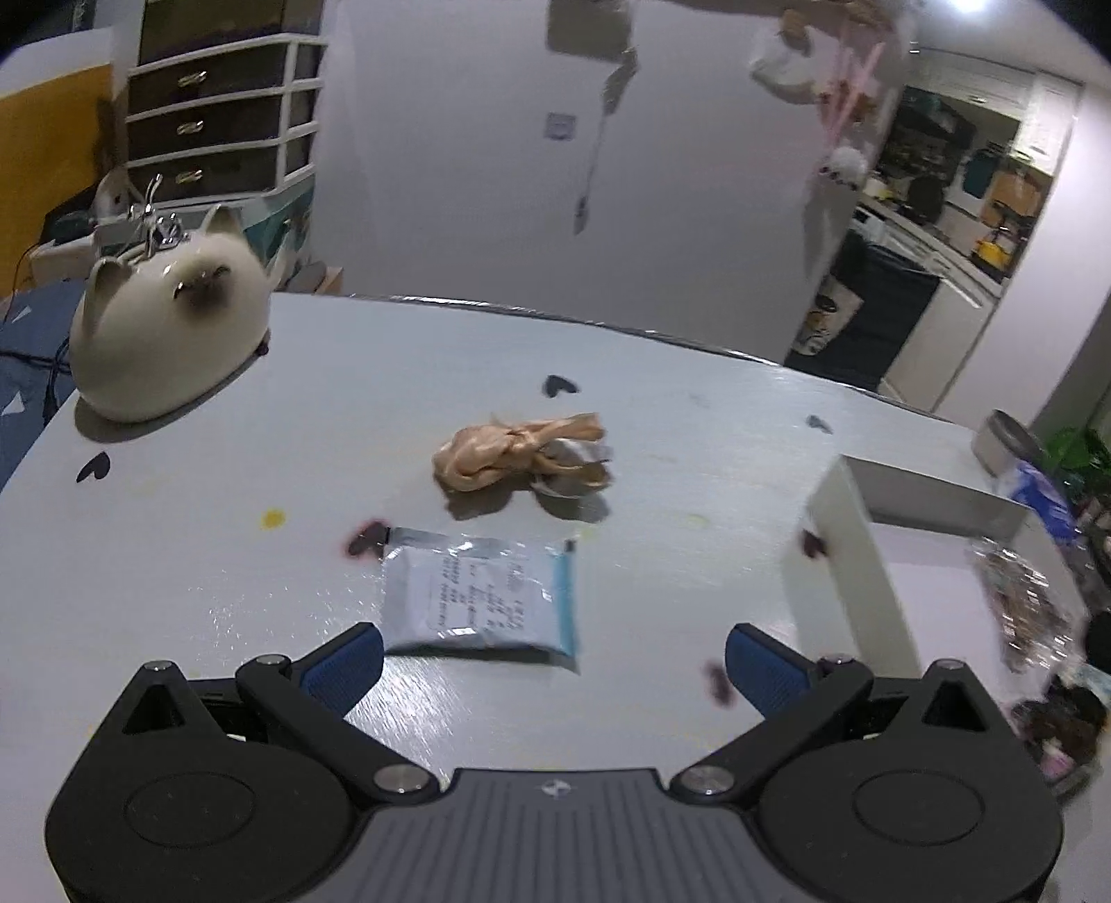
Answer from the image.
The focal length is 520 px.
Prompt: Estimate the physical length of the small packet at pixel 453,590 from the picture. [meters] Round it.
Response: 0.09 metres.

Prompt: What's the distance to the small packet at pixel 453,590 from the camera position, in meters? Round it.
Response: 0.25 metres.

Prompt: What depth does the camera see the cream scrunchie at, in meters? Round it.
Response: 0.28 metres.

